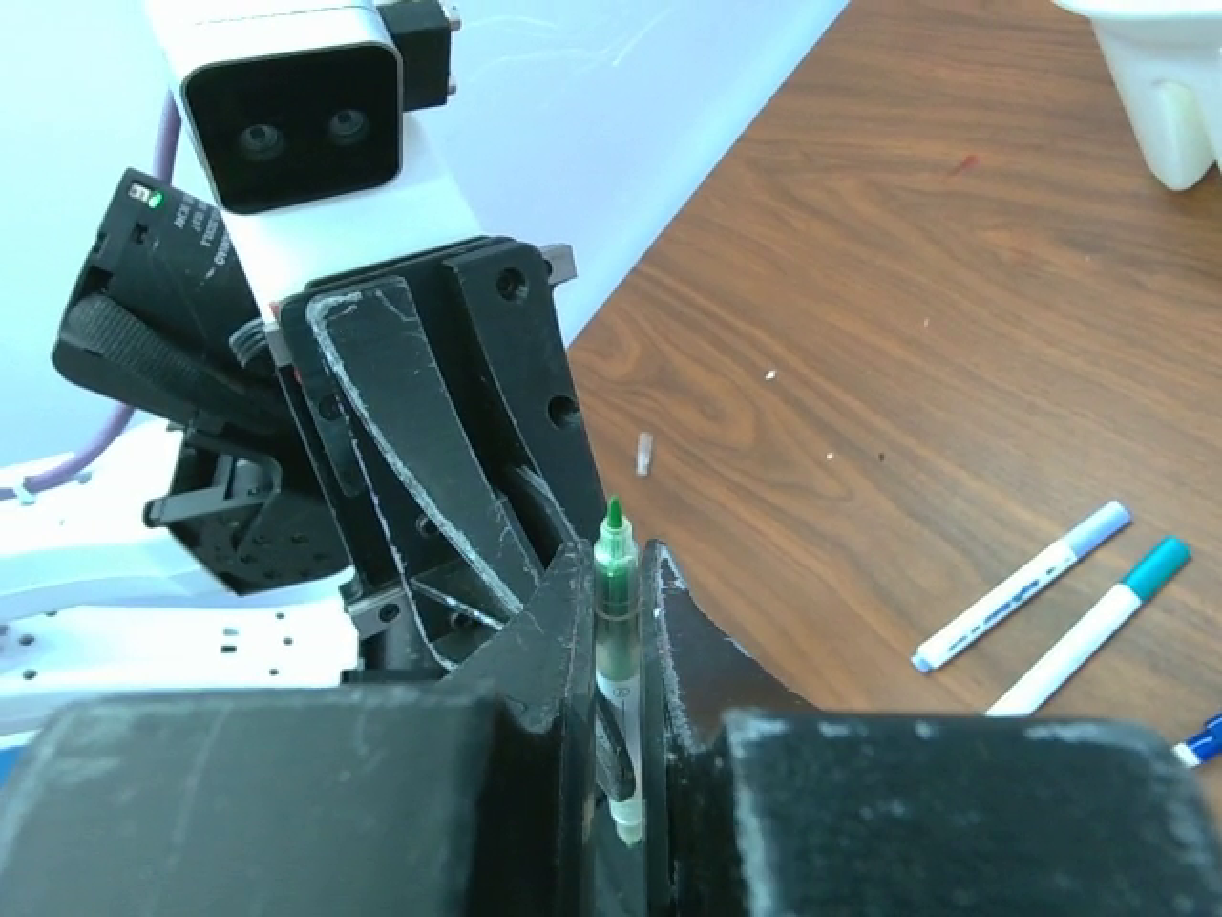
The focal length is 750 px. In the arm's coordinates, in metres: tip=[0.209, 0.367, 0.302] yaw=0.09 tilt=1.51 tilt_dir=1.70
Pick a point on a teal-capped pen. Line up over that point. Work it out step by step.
Teal-capped pen: at (1165, 562)
Spot straight below the gripper: (1018, 802)
Gap right in the image: about 0.091 m
Gap up in the image: about 0.085 m
Image right, in the arm's axes = (cos(yaw), sin(yaw)) = (cos(0.09), sin(0.09)) = (0.996, 0.090)
Image up, in the arm's axes = (-sin(yaw), cos(yaw)) = (-0.090, 0.996)
Move = gap right * image right + gap up * image up = 0.091 * (0.996, 0.090) + 0.085 * (-0.090, 0.996) = (0.083, 0.093) m
Goal = tip + move = (0.209, 0.367) + (0.083, 0.093) = (0.292, 0.460) m
Length of the move = sqrt(0.083^2 + 0.093^2) = 0.125 m
Lined up already (within 0.02 m)? 0.125 >= 0.02, so no
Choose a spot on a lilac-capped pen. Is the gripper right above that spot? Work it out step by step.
Lilac-capped pen: at (1028, 581)
Spot straight below the gripper: (1018, 802)
Gap right in the image: about 0.036 m
Gap up in the image: about 0.093 m
Image right, in the arm's axes = (cos(yaw), sin(yaw)) = (cos(0.09), sin(0.09)) = (0.996, 0.090)
Image up, in the arm's axes = (-sin(yaw), cos(yaw)) = (-0.090, 0.996)
Move = gap right * image right + gap up * image up = 0.036 * (0.996, 0.090) + 0.093 * (-0.090, 0.996) = (0.027, 0.096) m
Goal = tip + move = (0.209, 0.367) + (0.027, 0.096) = (0.236, 0.463) m
Length of the move = sqrt(0.027^2 + 0.096^2) = 0.100 m
Lined up (within 0.02 m)? 0.100 >= 0.02, so no
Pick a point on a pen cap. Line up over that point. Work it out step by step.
Pen cap: at (1110, 516)
Spot straight below the gripper: (1018, 802)
Gap right in the image: about 0.079 m
Gap up in the image: about 0.113 m
Image right, in the arm's axes = (cos(yaw), sin(yaw)) = (cos(0.09), sin(0.09)) = (0.996, 0.090)
Image up, in the arm's axes = (-sin(yaw), cos(yaw)) = (-0.090, 0.996)
Move = gap right * image right + gap up * image up = 0.079 * (0.996, 0.090) + 0.113 * (-0.090, 0.996) = (0.069, 0.120) m
Goal = tip + move = (0.209, 0.367) + (0.069, 0.120) = (0.278, 0.487) m
Length of the move = sqrt(0.069^2 + 0.120^2) = 0.138 m
Lined up already (within 0.02 m)? 0.138 >= 0.02, so no
